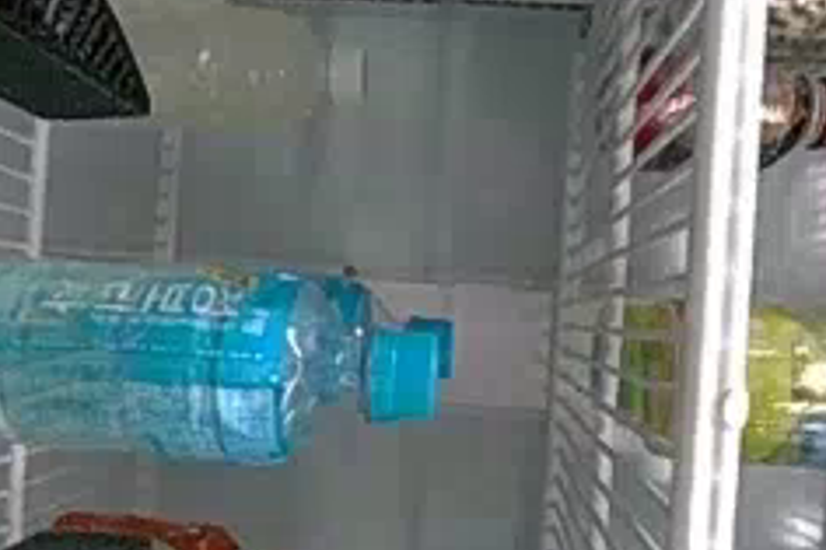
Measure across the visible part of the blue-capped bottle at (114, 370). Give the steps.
Real size: about 5.8 cm
Endpoints: (110, 447), (120, 269)
Size in pixels = sqrt((120 - 110)^2 + (447 - 269)^2) = 178 px
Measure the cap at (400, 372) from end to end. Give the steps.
Real size: about 2.8 cm
Endpoints: (400, 331), (400, 418)
Size in pixels = 418 - 331 = 87 px
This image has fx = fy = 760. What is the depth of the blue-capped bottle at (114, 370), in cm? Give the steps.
Distance from the camera = focal length * real size / size in pixels = 760 * 5.8 / 178 = 24.8 cm
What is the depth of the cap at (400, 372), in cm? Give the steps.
Distance from the camera = focal length * real size / size in pixels = 760 * 2.8 / 87 = 24.5 cm
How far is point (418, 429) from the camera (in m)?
0.540
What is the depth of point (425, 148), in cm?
53.8
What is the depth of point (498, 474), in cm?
53.7
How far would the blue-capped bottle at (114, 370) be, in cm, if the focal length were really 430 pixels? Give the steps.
Distance from the camera = focal length * real size / size in pixels = 430 * 5.8 / 178 = 14.0 cm
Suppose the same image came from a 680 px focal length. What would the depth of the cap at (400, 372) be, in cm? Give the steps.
Distance from the camera = focal length * real size / size in pixels = 680 * 2.8 / 87 = 21.9 cm
